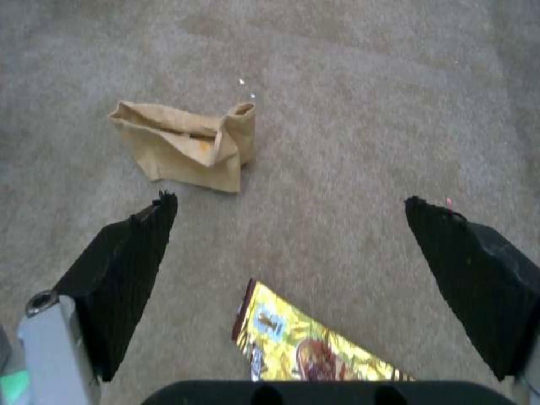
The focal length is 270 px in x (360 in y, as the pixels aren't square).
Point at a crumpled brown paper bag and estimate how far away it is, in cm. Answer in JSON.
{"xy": [186, 143], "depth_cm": 31.0}
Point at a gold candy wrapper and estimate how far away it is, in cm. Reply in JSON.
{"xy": [304, 342], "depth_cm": 26.7}
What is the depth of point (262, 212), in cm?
34.8
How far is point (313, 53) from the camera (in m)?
0.49
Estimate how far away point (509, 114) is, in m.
0.43
